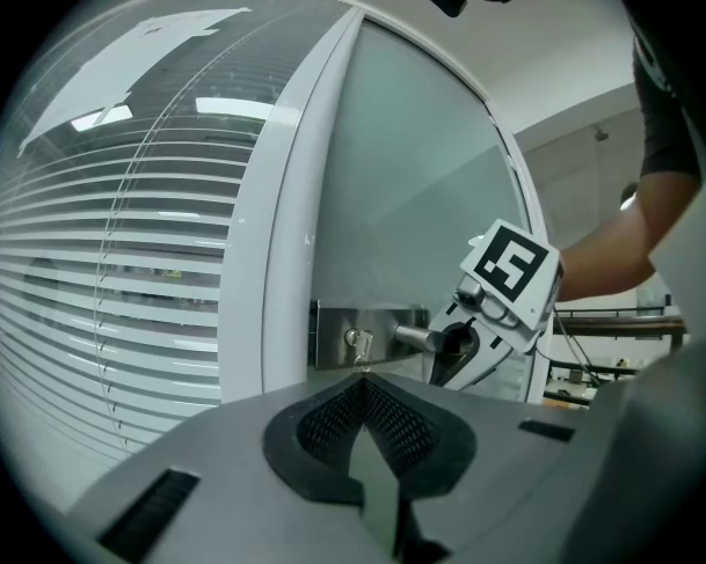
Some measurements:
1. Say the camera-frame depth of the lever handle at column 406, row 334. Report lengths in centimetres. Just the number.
19.4
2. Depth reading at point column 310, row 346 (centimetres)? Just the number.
16.8
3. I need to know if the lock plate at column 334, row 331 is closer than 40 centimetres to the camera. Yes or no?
Yes.
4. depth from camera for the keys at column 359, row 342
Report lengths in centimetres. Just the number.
18.5
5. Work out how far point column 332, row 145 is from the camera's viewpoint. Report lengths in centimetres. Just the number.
21.0
